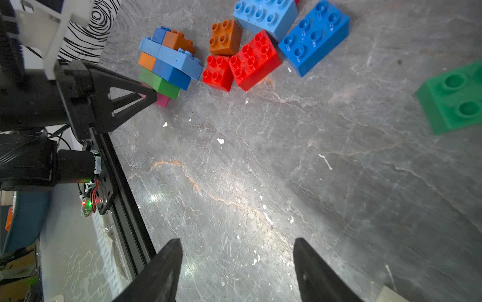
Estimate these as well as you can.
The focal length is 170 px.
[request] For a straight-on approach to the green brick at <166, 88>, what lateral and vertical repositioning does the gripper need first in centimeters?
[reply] 10.3 centimeters to the left, then 5.4 centimeters up
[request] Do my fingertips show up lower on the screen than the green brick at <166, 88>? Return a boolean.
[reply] true
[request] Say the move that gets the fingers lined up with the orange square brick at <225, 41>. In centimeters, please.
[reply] 1.5 centimeters to the left, then 10.5 centimeters up
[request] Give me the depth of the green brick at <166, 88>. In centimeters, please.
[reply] approx. 24.3 centimeters
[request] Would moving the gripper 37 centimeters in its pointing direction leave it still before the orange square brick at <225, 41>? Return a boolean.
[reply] false
